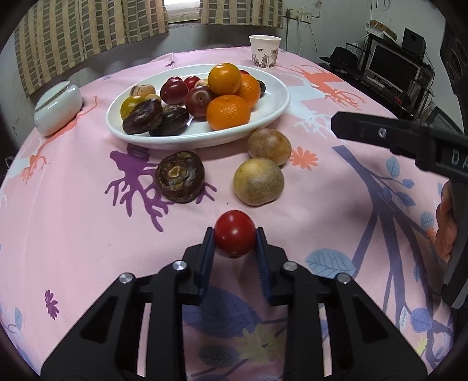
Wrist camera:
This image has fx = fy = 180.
Query: If a depth image from this camera shows near things brighter, would the paper cup at pixel column 265, row 47 appear darker than the red cherry tomato at pixel column 234, row 229?
Result: yes
Query: If the arm drove the camera straight at either of the paper cup at pixel column 265, row 47 or the red cherry tomato at pixel column 234, row 229 at the same speed, which would leave more time to stop before impact?
Result: the paper cup
Query: Facing the camera, which way do I nudge the paper cup at pixel column 265, row 47 so it gets nearer the dark brown fruit at pixel column 179, row 176, my left or right?
Result: right
